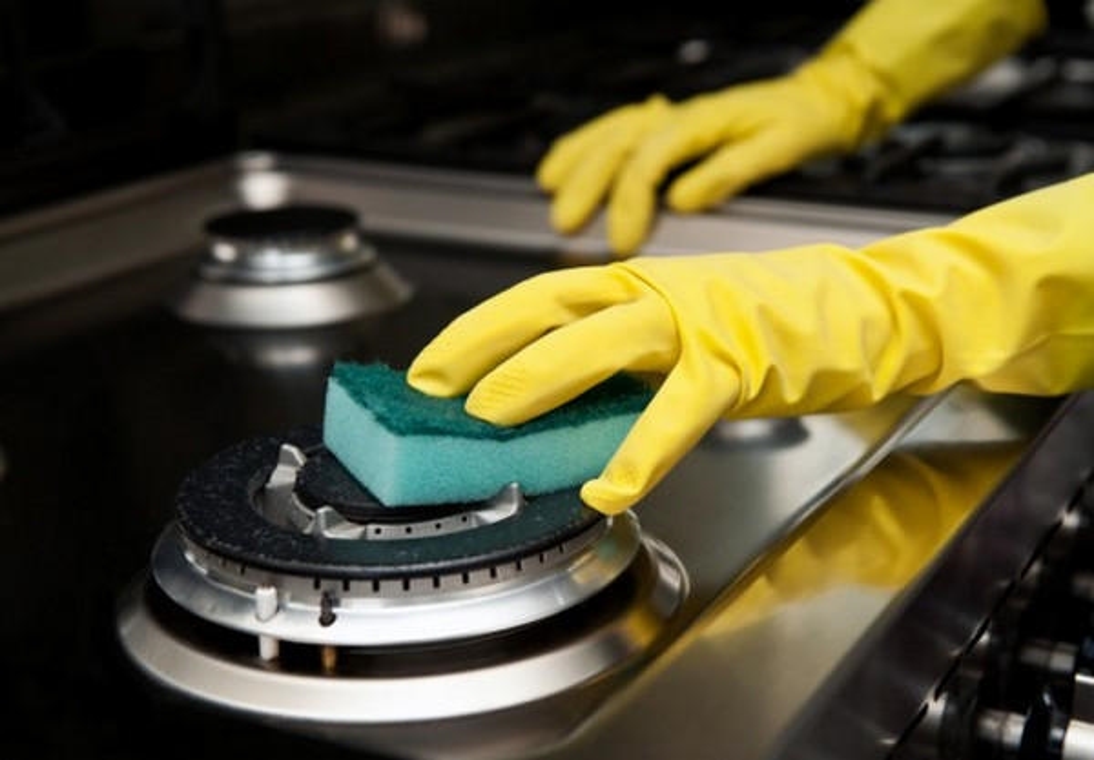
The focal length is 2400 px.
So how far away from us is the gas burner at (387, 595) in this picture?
69.7 cm

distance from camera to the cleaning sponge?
73.3 cm

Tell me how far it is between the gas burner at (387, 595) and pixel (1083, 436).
33.6 cm

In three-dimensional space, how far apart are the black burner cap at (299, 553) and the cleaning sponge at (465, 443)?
6.4 cm

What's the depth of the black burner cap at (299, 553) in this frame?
70.3 cm

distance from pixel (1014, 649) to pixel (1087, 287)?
13.5 cm

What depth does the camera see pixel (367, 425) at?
74.1 cm

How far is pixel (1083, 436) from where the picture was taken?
91.7 cm

